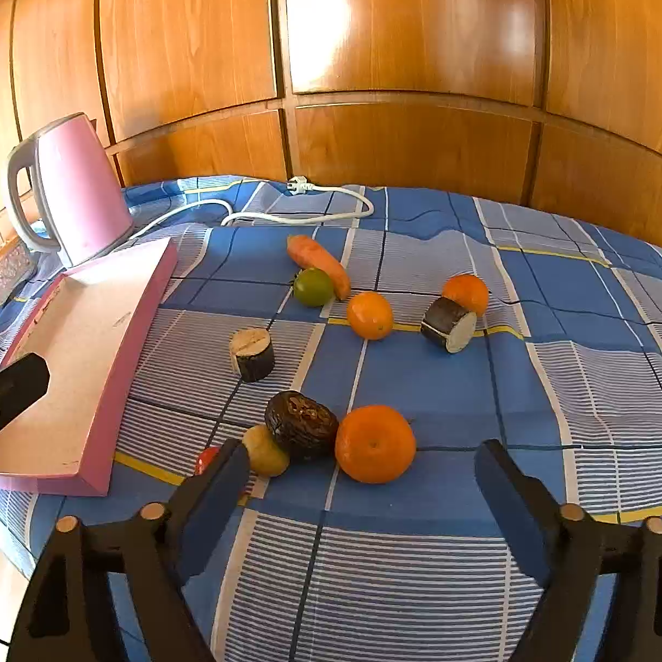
Operator: Determine if the blue checked cloth at column 608, row 372 sits right or left of the orange at column 375, row 444 in the picture.
Robot: Right
Operator: If someone slid the carrot over to the dark wrinkled fruit at column 303, row 426, would it travel up or down in the frame?
Robot: Down
Operator: Can you confirm whether the orange at column 375, row 444 is narrower than 60 mm?
Robot: Yes
Operator: Relative to the orange at column 375, row 444, is the carrot closer to or farther from the camera?
Robot: Farther
Operator: To get to the blue checked cloth at column 608, row 372, must the green round fruit at column 312, row 286 move right or left in the picture?
Robot: Right
Operator: Measured against the blue checked cloth at column 608, row 372, does the carrot sit left or right in the frame?
Robot: Left
Operator: From the green round fruit at column 312, row 286, is the orange at column 375, row 444 down or up in the frame?
Robot: Down
Operator: If the carrot were slid to the blue checked cloth at column 608, row 372, which way would it move in the image, down or up?
Robot: Down
